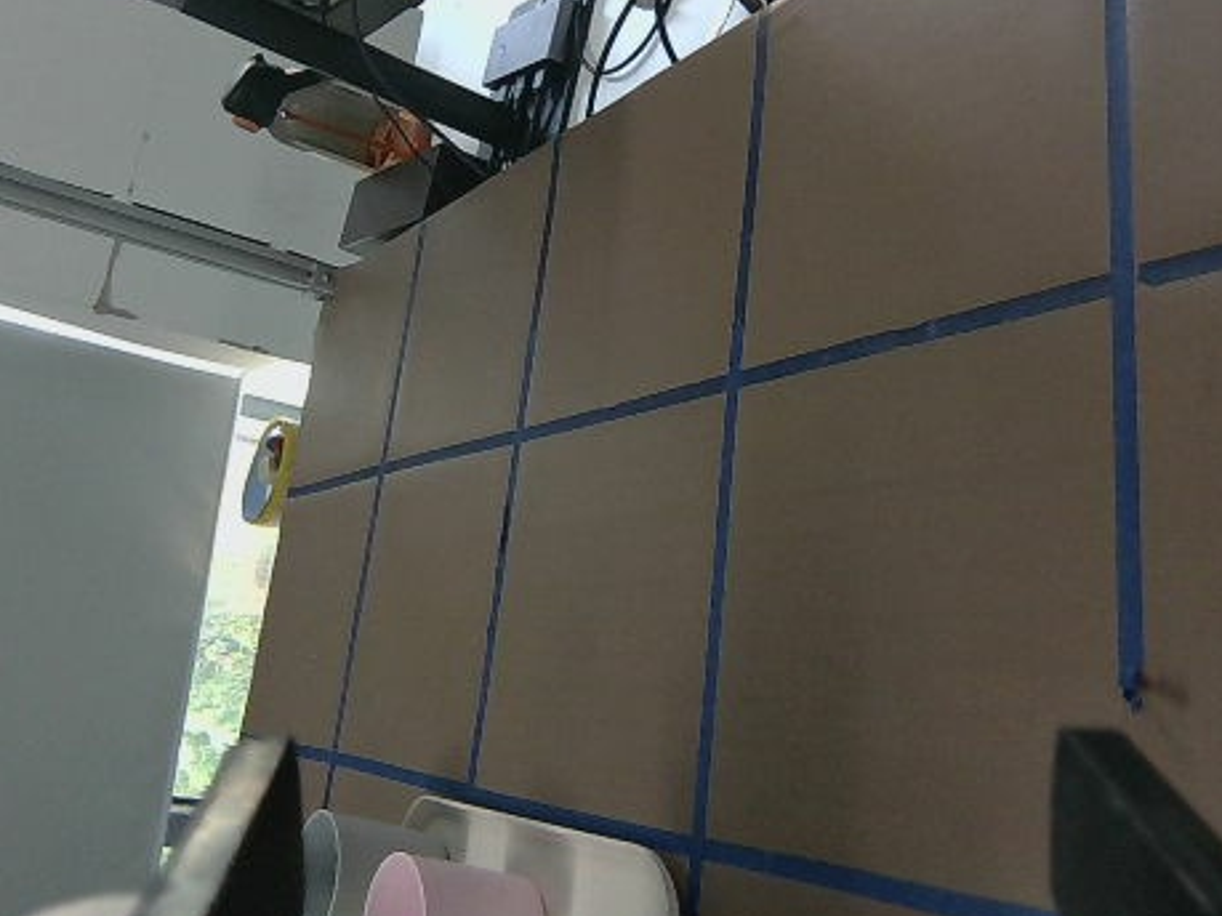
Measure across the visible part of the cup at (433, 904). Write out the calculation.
Actual size ≈ 10.0 cm
Edges: (366, 904), (541, 904)
Size in pixels = 541 − 366 = 175 px
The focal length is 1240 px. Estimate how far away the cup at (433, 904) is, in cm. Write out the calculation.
Depth = focal length × actual size ÷ size in pixels = 1240 × 10.0 ÷ 175 = 70.9 cm
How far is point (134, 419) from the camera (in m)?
2.271
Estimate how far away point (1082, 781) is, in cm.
13.6
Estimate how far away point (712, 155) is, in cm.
76.3
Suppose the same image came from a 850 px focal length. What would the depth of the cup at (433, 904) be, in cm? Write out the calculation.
Depth = focal length × actual size ÷ size in pixels = 850 × 10.0 ÷ 175 = 48.6 cm
